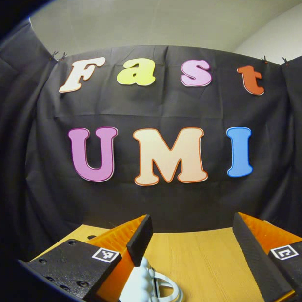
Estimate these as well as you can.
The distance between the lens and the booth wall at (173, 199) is 0.712 m.
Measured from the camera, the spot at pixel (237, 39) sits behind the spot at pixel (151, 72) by 1.139 m.
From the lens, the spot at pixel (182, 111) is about 0.723 m away.
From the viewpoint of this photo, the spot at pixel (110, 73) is 0.768 m away.
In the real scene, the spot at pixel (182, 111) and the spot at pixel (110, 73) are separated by 0.488 m, point to point.
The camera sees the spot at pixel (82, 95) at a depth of 0.777 m.
